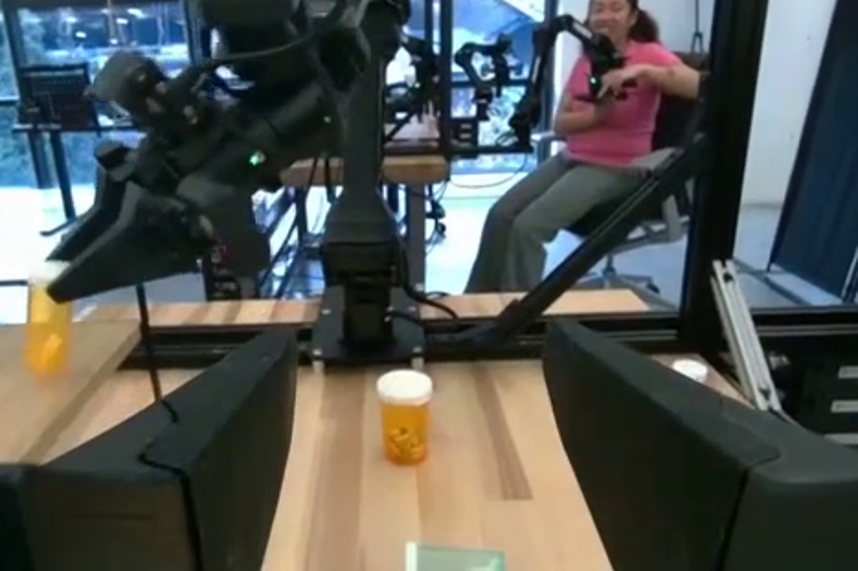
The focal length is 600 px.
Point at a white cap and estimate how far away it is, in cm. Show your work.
Position in the image: (405, 386)
Opposite edges: (377, 387), (432, 387)
Apparent size = 432 - 377 = 55 px
Physical size ~ 4.5 cm
Distance = focal length * physical size / apparent size = 600 * 4.5 / 55 = 49.1 cm
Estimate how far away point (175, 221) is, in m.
0.327
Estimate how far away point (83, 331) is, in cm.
41.5
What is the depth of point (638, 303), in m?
0.754
